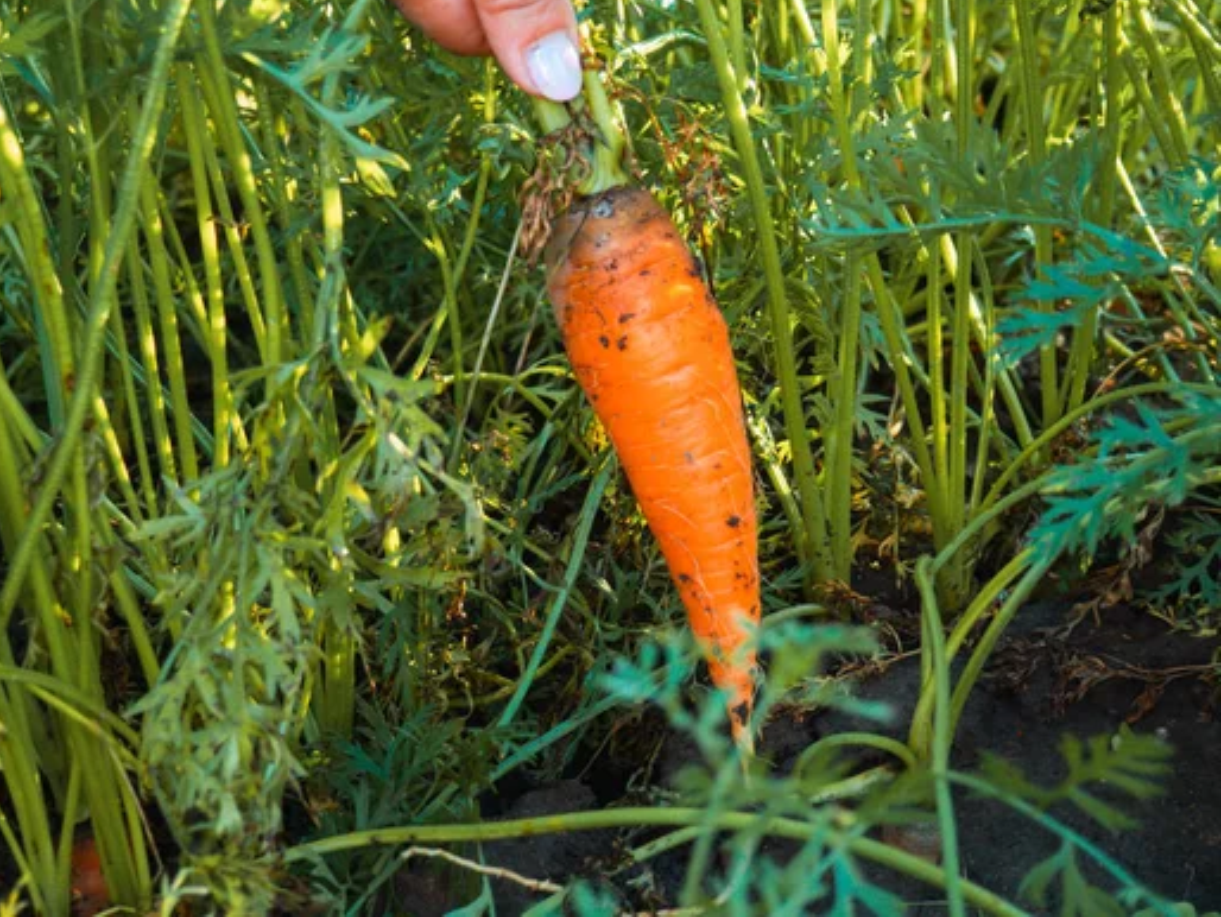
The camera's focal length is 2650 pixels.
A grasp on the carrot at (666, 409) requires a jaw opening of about 3.9 cm.
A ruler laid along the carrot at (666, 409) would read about 15.5 cm.
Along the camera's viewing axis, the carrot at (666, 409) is 74.6 cm out.
